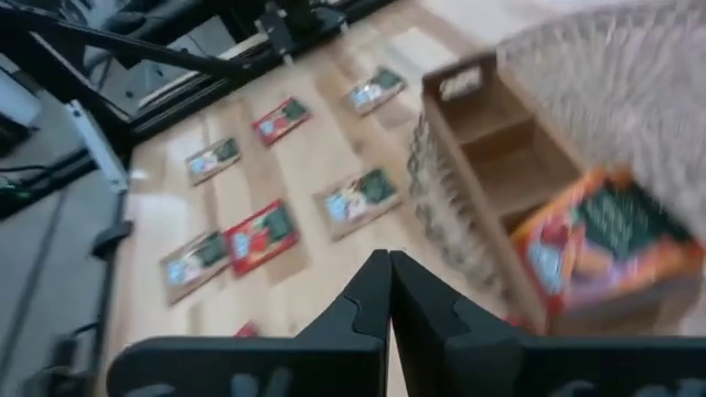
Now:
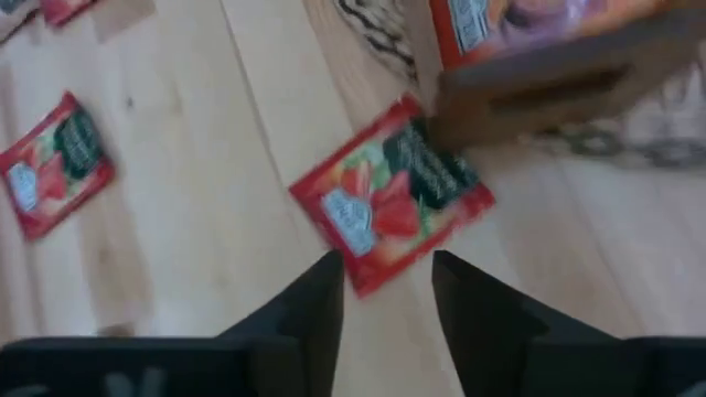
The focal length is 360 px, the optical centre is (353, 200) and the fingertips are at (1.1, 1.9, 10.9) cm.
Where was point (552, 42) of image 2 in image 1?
[607, 297]
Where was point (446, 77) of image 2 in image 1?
[552, 320]
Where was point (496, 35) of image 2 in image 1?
[569, 287]
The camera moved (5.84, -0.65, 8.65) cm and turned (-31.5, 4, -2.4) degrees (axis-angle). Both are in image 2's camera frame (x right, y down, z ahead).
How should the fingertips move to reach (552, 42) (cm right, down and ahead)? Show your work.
Same point in image 1: (607, 297)
Lens distortion: small
With the camera's turn undone = (607, 297) rotated by (31.5, -4, 2.4) degrees = (571, 104)
Shift in y = 104 - 42 = 62 px
Pixels from centre = 104 - 200 = -96 px
Depth = (focal length · move down - pixels from centre · move ahead) / shift = (360 · (-0.65) - (-96) · 8.65) / 62 = (-234 - (-830.4)) / 62 = 596.4 / 62 = 9.6 cm
Right of the camera = (x - centre x) · depth / focal length = (552 - 353) · 9.6 / 360 = 5.3 cm
Down from the camera = (y - centre y) · depth / focal length = (42 - 200) · 9.6 / 360 = -4.2 cm
From the fingertips = (right, down, depth) - fingertips = (5.3, -4.2, 9.6) - (1.1, 1.9, 10.9) = (4.2, -6.1, -1.3) cm
Is that point where the fingertips would close? no
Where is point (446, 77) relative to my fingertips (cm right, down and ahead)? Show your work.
Same point in image 1: (552, 320)
Lens distortion: small
With the camera's turn undone = (552, 320) rotated by (31.5, -4, 2.4) degrees = (514, 123)
Shift in x = 514 - 446 = 68 px
Pixels from centre = 514 - 353 = 161 px
Depth = (focal length · move right - pixels from centre · move ahead) / shift = (360 · 5.84 - 161 · 8.65) / 68 = (2102.4 - 1392.65) / 68 = 709.75 / 68 = 10.4 cm
Right of the camera = (x - centre x) · depth / focal length = (446 - 353) · 10.4 / 360 = 2.7 cm
Down from the camera = (y - centre y) · depth / focal length = (77 - 200) · 10.4 / 360 = -3.6 cm
From the fingertips = (right, down, depth) - fingertips = (2.7, -3.6, 10.4) - (1.1, 1.9, 10.9) = (1.6, -5.5, -0.5) cm
Is that point where the fingertips would close? no
